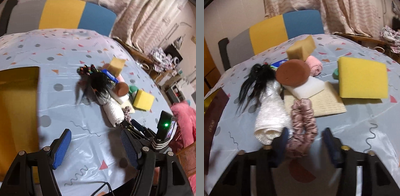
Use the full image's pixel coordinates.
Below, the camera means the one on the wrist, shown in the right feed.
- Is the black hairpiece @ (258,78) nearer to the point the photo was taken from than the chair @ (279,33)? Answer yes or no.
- Yes
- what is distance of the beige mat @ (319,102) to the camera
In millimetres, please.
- Roughly 153 millimetres
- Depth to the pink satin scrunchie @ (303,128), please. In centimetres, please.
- Roughly 12.0 centimetres
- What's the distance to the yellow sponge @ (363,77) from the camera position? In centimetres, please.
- Roughly 12.4 centimetres
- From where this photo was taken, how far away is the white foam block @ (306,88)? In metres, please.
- Roughly 0.163 metres
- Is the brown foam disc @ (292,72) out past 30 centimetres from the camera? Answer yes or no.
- No
